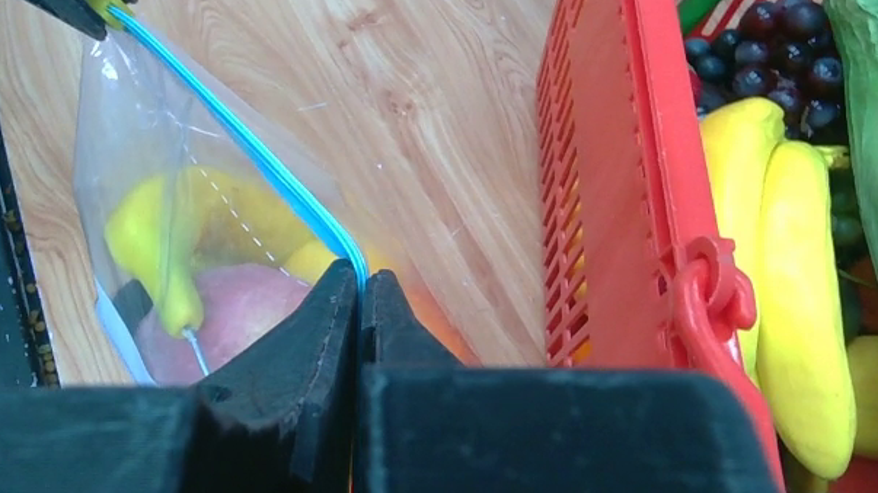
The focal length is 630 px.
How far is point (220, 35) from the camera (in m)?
0.497
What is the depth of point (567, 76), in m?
0.374
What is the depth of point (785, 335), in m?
0.268
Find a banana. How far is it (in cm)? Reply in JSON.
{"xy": [804, 364], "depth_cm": 26.6}
